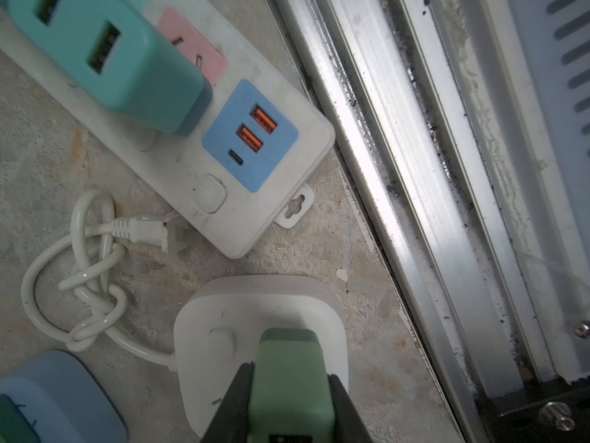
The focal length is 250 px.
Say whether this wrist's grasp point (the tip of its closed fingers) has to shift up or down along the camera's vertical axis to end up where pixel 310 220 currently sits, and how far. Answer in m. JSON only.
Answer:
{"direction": "up", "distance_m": 0.056}

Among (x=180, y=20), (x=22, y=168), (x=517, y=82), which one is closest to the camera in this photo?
(x=180, y=20)

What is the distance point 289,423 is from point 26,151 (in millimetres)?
212

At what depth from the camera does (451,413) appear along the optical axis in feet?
0.543

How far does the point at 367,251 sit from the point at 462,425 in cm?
13.3

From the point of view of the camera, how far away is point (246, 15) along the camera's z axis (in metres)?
0.135

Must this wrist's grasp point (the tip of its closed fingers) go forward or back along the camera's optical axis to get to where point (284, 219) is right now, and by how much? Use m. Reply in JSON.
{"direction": "forward", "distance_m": 0.053}

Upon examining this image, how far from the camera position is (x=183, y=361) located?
123 mm

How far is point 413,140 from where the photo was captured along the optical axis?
0.140 meters

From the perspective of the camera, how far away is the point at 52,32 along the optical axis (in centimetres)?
6.8

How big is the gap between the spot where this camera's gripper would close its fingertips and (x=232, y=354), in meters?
0.036

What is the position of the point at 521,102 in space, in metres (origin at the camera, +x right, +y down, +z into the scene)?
(0.111, -0.055, 0.132)

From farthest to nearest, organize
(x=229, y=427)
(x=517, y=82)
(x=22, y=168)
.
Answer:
(x=22, y=168), (x=517, y=82), (x=229, y=427)

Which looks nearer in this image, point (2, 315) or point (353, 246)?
point (353, 246)

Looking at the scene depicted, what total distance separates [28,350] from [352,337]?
0.246 metres

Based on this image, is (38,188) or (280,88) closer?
(280,88)

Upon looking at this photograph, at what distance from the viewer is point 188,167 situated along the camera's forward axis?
11.8 centimetres

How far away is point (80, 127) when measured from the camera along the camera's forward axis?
0.147m

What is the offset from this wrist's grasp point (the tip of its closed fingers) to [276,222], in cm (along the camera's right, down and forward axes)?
(-0.6, -5.5, 6.0)

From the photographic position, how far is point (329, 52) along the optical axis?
0.136 metres

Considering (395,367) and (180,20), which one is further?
(395,367)

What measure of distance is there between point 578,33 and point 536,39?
1.7 centimetres

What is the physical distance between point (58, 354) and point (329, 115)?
244 mm

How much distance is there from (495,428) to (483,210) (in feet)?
0.421

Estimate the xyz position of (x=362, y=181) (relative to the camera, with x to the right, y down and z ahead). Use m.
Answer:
(0.038, -0.021, 0.145)

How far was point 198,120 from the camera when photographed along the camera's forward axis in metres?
0.114

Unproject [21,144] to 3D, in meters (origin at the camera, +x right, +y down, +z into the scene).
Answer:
(-0.174, -0.046, 0.151)
